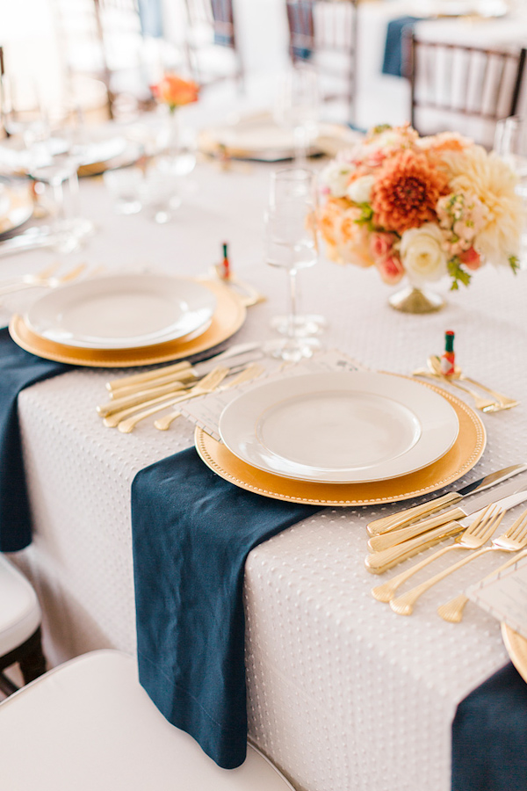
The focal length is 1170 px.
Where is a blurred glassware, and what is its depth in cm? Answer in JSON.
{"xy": [292, 247], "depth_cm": 151.6}
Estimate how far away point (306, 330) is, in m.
1.62
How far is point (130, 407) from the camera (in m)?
1.42
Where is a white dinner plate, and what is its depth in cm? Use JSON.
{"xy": [339, 426], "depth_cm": 132.2}
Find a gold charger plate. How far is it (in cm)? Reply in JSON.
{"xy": [355, 493], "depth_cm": 122.3}
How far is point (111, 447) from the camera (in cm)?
135.5
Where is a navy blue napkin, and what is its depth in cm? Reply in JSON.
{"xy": [198, 596], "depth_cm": 124.0}
